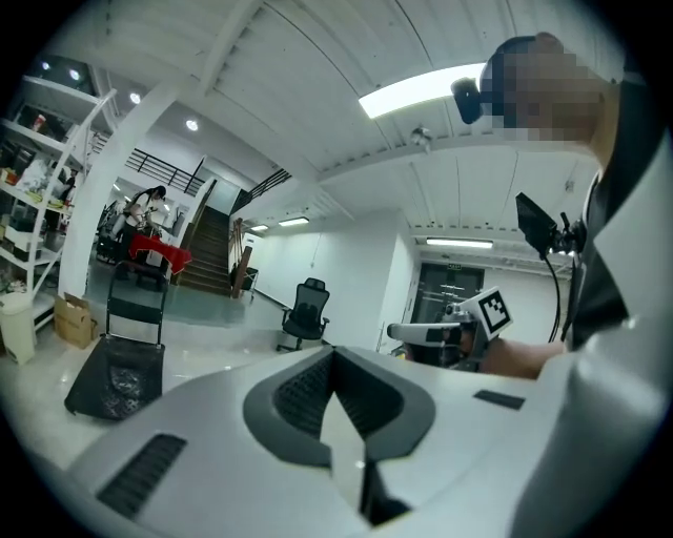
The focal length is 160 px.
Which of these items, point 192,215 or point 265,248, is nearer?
point 192,215

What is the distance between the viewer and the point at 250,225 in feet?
18.259

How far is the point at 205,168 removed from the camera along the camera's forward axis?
19.568ft

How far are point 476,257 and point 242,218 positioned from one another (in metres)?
7.376

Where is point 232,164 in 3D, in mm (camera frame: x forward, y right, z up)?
(5448, -4395, 4544)

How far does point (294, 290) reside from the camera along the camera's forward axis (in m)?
3.945

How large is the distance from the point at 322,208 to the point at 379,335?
2940 mm

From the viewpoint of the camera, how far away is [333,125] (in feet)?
4.783

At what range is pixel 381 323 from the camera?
8.380 feet

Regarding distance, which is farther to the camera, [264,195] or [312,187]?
[264,195]

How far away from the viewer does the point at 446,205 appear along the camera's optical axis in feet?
7.208

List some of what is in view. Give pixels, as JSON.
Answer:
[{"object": "cart", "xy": [114, 381]}]

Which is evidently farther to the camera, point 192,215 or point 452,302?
point 452,302

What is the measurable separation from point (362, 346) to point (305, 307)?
45.98 inches

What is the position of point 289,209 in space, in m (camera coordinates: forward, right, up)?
(4.012, -1.199, 1.594)

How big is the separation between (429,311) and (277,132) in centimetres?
537.2

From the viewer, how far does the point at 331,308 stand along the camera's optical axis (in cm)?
308.2

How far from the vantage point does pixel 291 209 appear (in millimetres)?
3969
